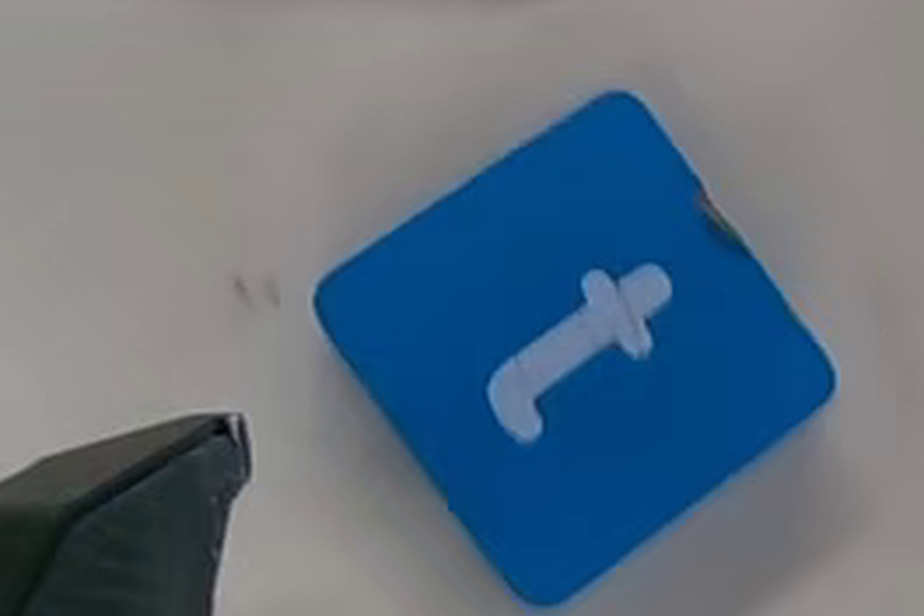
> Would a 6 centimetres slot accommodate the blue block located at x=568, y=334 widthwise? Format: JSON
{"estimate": true}
